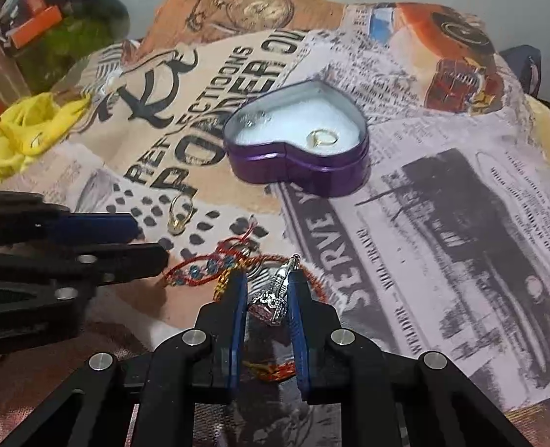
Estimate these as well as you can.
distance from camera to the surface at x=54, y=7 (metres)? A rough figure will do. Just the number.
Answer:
0.86
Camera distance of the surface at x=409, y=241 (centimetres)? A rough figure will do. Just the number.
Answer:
16
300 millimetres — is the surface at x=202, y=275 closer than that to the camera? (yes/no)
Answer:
yes
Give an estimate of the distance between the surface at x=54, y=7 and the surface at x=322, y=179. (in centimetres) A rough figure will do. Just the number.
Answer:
162
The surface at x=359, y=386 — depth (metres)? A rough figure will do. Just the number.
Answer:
0.06
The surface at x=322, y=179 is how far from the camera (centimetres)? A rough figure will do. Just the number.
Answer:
19
